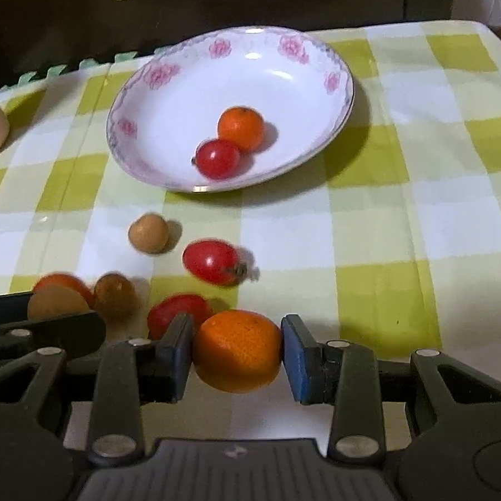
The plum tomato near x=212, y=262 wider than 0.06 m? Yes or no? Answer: no
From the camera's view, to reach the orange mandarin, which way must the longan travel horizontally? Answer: right
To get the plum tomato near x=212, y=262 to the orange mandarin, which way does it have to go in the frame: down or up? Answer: down
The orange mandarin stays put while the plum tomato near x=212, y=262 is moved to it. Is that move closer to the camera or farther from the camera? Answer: closer
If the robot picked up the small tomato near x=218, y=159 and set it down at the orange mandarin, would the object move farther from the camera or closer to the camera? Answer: closer
